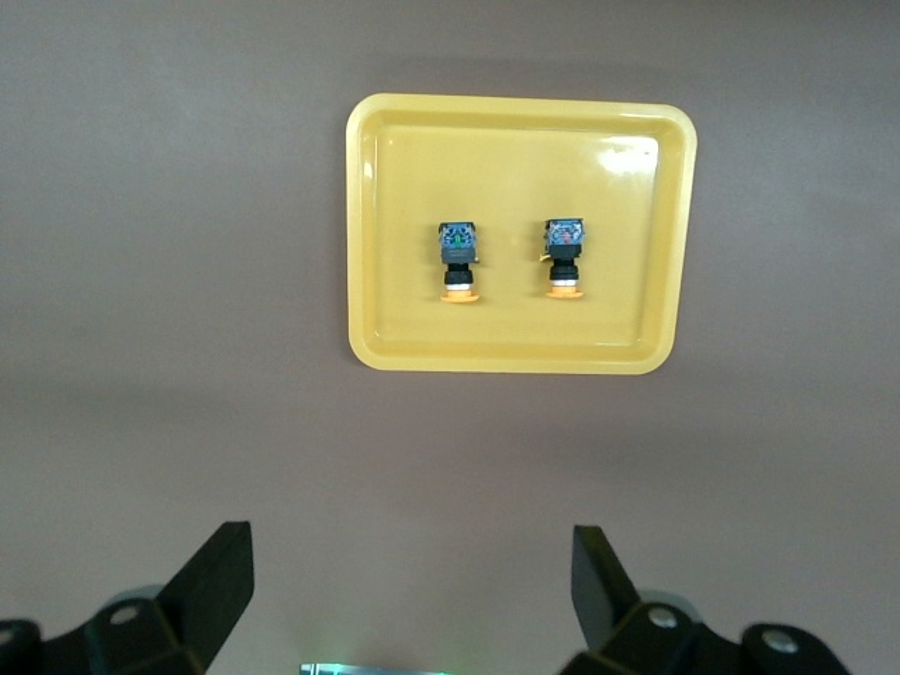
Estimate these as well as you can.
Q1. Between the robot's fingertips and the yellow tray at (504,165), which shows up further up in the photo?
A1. The yellow tray at (504,165)

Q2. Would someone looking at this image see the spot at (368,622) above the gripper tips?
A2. No

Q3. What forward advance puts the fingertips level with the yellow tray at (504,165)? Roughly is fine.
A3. 0.40 m

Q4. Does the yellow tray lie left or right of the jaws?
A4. Right

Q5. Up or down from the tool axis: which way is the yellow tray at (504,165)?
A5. Up

